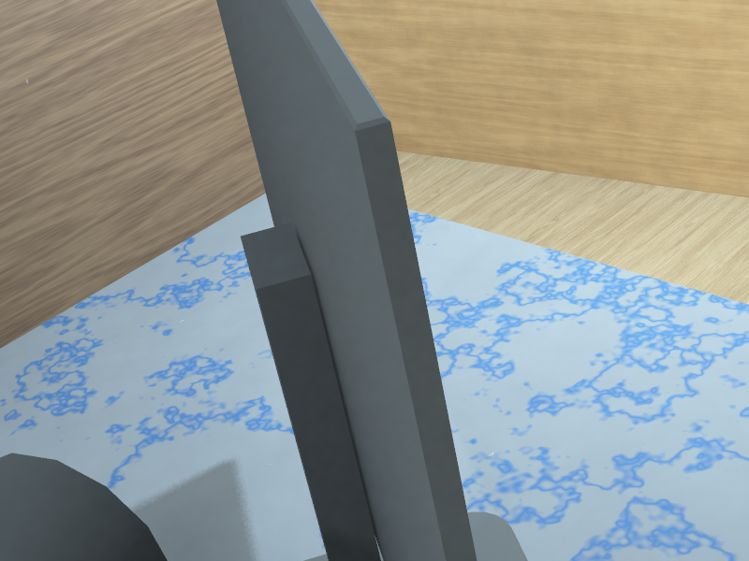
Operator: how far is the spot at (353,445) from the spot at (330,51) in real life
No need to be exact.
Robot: It's about 35 centimetres.
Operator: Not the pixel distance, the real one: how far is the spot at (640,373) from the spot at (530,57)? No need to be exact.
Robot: Somewhere around 195 centimetres.
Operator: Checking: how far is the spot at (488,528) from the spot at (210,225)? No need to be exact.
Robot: Looks like 56 centimetres.
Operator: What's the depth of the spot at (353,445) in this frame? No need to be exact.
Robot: Close to 65 centimetres.
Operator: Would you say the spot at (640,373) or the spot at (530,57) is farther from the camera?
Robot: The spot at (530,57) is the farther one.
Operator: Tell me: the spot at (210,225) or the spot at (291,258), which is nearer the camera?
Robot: The spot at (291,258) is closer to the camera.
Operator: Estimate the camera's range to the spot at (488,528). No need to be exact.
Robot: The spot at (488,528) sits about 82 centimetres away.
